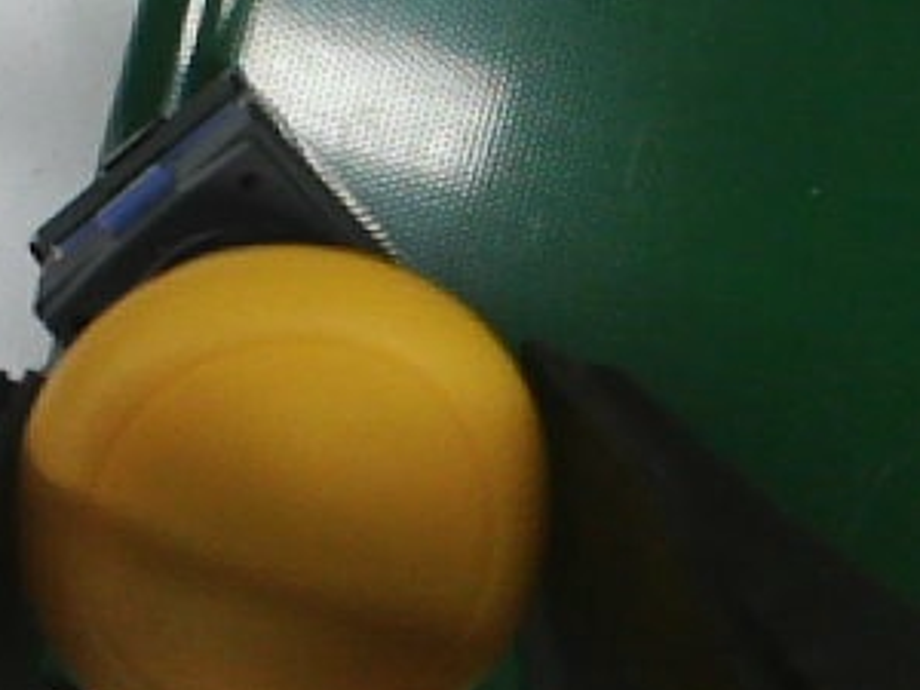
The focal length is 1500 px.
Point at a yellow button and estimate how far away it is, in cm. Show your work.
Location: (283, 476)
Edges: (23, 506), (541, 506)
Span in the image = 541 - 23 = 518 px
Real span ≈ 3.9 cm
Distance = focal length * real span / span in the image = 1500 * 3.9 / 518 = 11.3 cm
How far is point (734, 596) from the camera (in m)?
0.086
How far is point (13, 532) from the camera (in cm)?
11.4
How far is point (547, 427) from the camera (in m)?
0.122
